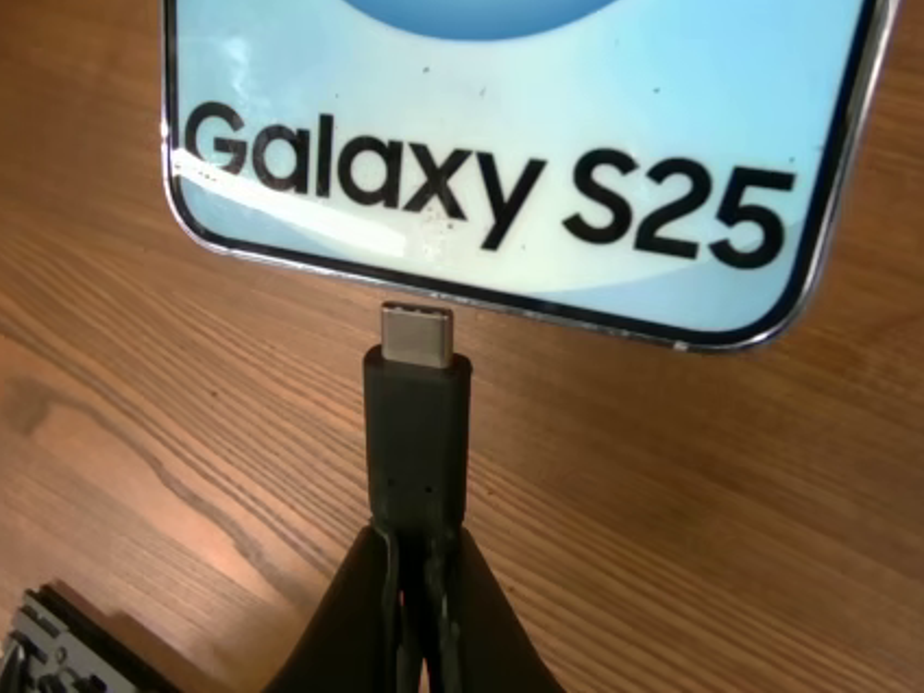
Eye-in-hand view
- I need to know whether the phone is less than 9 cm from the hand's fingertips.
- yes
